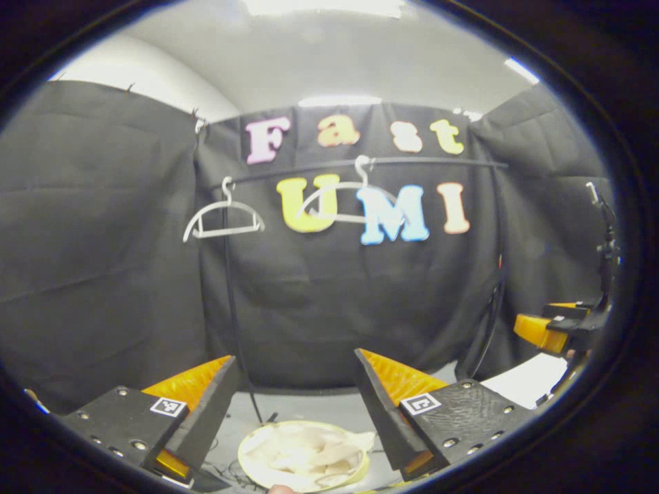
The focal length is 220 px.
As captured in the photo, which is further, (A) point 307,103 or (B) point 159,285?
(A) point 307,103

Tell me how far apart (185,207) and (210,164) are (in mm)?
373

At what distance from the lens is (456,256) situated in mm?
1154

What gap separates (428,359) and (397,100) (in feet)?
6.784

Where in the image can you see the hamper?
(248, 473)

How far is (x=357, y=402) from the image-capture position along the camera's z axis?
109.1cm

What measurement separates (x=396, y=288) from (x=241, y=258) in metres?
0.861

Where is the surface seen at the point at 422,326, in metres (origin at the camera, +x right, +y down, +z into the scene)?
(0.587, 0.537, 1.176)

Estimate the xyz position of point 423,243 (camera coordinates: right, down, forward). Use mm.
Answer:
(530, -21, 1149)

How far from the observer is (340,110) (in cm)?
120.3

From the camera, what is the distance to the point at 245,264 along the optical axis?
3.677 feet

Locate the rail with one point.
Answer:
(421, 161)

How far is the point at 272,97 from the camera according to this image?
2503 millimetres

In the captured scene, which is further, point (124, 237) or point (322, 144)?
point (322, 144)

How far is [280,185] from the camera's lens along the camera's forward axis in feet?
3.903

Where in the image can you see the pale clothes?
(298, 453)

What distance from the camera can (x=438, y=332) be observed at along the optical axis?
1211 mm

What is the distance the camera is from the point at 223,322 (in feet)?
3.679

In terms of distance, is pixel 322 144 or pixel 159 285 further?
pixel 322 144

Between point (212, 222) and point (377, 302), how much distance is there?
1072 millimetres
